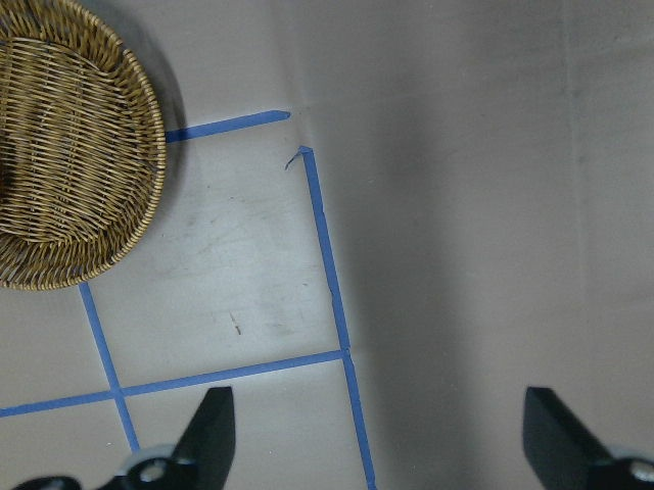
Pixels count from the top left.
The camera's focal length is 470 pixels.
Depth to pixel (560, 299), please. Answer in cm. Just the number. 45.6
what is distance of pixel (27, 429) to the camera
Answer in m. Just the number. 0.482
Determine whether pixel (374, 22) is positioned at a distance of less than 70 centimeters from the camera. yes
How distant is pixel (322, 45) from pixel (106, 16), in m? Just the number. 0.185
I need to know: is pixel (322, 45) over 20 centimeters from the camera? yes
